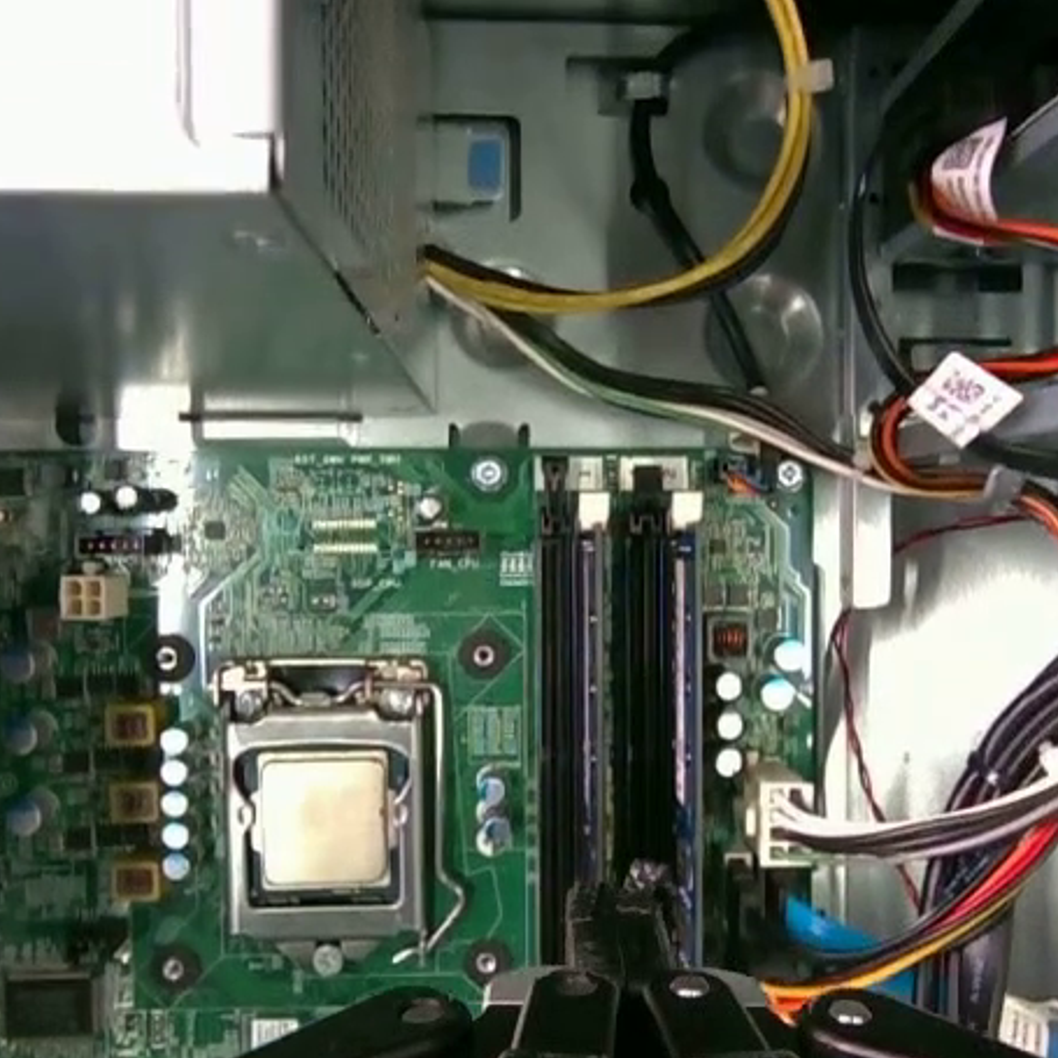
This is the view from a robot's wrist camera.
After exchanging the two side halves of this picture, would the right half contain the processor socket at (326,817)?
yes
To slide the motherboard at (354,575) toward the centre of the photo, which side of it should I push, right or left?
left
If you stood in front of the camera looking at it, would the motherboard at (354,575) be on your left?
no
